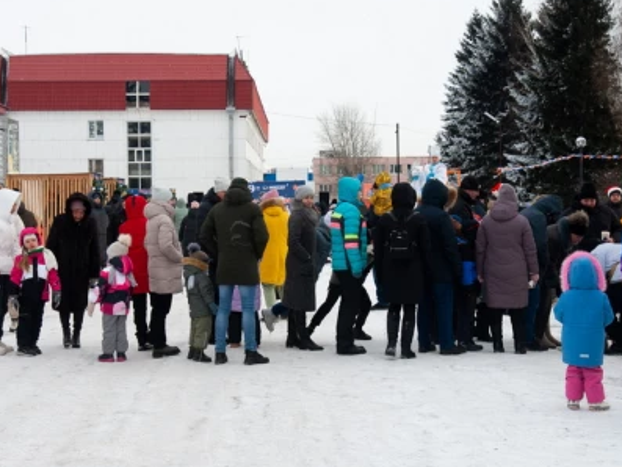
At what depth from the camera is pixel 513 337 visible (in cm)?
1293

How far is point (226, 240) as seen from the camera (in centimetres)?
1086

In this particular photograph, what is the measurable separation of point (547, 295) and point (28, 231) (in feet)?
20.3

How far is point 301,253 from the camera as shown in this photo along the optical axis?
11770 mm

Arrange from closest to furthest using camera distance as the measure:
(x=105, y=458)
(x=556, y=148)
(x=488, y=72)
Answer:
(x=105, y=458), (x=556, y=148), (x=488, y=72)

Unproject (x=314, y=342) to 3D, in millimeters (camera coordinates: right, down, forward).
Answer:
(38, 1356, 12623)

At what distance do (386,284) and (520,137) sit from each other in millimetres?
45357

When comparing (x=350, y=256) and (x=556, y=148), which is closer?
(x=350, y=256)

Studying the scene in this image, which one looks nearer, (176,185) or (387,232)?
(387,232)

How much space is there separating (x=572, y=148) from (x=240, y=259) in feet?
121

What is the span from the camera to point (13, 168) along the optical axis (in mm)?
40103

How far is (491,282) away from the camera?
11567 mm

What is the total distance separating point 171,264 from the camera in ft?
36.6

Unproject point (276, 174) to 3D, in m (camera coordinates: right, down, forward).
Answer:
(-1.96, -3.33, 57.34)

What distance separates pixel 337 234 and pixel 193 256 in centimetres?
164

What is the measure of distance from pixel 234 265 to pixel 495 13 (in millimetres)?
51967

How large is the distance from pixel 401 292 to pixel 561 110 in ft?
122

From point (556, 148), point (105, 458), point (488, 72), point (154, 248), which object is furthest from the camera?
point (488, 72)

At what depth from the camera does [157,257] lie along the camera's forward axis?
11.2 metres

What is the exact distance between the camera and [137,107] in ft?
220

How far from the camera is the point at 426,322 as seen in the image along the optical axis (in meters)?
11.8

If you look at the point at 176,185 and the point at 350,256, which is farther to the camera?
the point at 176,185

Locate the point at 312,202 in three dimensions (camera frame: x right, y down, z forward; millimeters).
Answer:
(18, -366, 12119)
